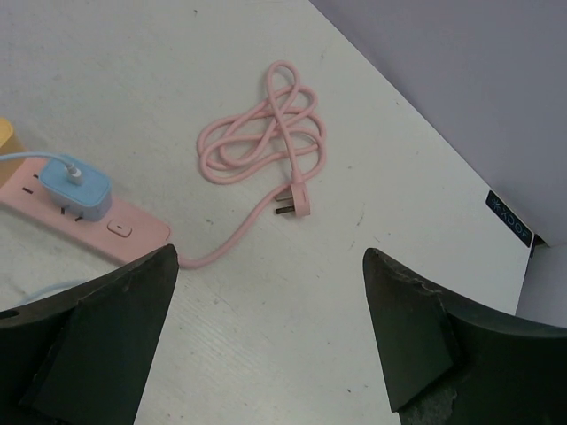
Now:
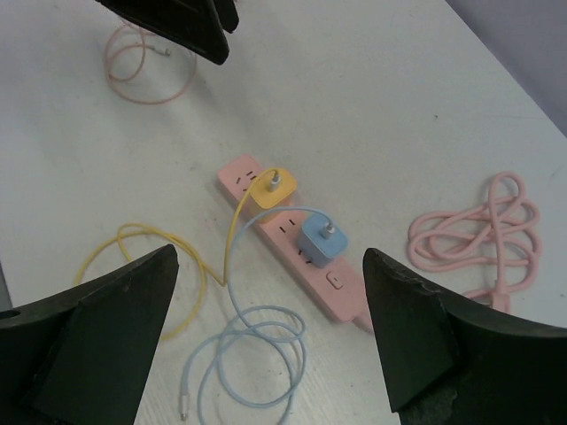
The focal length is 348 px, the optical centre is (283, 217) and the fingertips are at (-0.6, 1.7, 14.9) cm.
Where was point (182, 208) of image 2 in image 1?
out of view
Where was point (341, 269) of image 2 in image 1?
[123, 213]
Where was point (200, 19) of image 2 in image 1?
out of view
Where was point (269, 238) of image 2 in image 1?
[12, 207]
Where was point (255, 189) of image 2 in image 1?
out of view
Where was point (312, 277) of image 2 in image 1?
[90, 234]
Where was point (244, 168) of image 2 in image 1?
out of view
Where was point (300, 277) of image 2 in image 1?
[76, 239]
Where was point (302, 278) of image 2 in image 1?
[78, 240]
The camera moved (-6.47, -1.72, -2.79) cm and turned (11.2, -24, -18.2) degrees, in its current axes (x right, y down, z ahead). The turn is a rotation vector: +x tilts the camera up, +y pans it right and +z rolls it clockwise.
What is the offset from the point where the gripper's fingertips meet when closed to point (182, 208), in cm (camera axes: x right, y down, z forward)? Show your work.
In image 1: out of view, so can't triangulate
Depth by eye ≈ 37.2 cm
Right of the camera = (x − centre x) × depth ÷ focal length = (182 − 283) × 37.2 ÷ 348 = -10.8 cm
Down from the camera = (y − centre y) × depth ÷ focal length = (208 − 217) × 37.2 ÷ 348 = -1.0 cm
Offset = (right, down, depth) − fingertips = (-10.8, -1.0, 37.2) − (-0.6, 1.7, 14.9) = (-10.2, -2.7, 22.3) cm
Between the fingers? no
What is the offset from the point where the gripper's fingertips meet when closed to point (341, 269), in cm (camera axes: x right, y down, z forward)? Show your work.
In image 1: (123, 213)
Lens distortion: small
With the camera's turn undone = (123, 213) rotated by (-11.2, 24, 18.2) degrees = (274, 255)
Shift in x = 274 − 341 = -67 px
Pixels from centre = 274 − 283 = -9 px
Depth = (focal length × move right − pixels from centre × move ahead) ÷ shift = (348 × (-6.47) − (-9) × (-2.79)) ÷ (-67) = (-2251.56 − 25.11) ÷ (-67) = -2276.67 ÷ (-67) = 34.0 cm
Right of the camera = (x − centre x) × depth ÷ focal length = (341 − 283) × 34.0 ÷ 348 = 5.7 cm
Down from the camera = (y − centre y) × depth ÷ focal length = (269 − 217) × 34.0 ÷ 348 = 5.1 cm
Offset = (right, down, depth) − fingertips = (5.7, 5.1, 34.0) − (-0.6, 1.7, 14.9) = (6.3, 3.4, 19.1) cm
Between the fingers? no
